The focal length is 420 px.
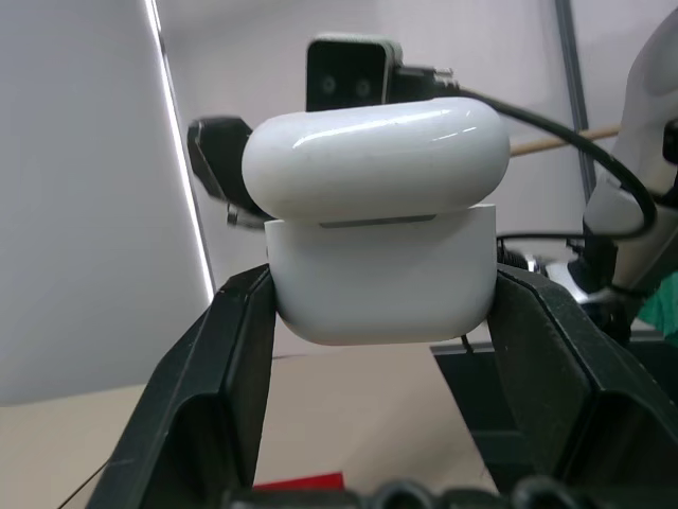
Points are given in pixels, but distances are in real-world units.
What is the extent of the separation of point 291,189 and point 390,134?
0.020 metres

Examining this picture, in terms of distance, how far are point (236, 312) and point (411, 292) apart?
3.6 centimetres

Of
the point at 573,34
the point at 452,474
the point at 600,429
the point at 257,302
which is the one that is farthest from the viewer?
the point at 573,34

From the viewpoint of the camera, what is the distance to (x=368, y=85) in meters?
0.199

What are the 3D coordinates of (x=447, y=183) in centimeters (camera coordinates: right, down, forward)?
(1.9, -1.3, 7.4)

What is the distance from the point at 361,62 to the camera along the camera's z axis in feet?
0.644

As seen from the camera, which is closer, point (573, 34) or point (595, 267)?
point (595, 267)

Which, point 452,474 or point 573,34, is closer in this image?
point 452,474

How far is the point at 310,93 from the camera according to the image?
0.203m

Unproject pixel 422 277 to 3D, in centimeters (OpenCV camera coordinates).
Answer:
(1.7, 0.4, 8.7)

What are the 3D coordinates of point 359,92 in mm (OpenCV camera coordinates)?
(10, -78, 200)

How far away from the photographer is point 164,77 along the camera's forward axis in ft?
3.872

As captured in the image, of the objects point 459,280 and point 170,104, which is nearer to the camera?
point 459,280

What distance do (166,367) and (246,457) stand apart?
0.067 feet

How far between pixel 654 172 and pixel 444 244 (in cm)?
25.1

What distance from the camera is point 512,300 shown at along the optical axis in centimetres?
8.5

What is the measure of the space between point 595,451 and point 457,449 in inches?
13.04

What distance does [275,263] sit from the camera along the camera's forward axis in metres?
0.091

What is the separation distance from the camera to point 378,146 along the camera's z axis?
73 millimetres

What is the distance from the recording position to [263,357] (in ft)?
0.280

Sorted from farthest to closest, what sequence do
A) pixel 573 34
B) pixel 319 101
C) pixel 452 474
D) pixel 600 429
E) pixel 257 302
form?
1. pixel 573 34
2. pixel 452 474
3. pixel 319 101
4. pixel 257 302
5. pixel 600 429

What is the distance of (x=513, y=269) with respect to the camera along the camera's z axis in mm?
94

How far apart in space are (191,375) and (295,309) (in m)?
0.032
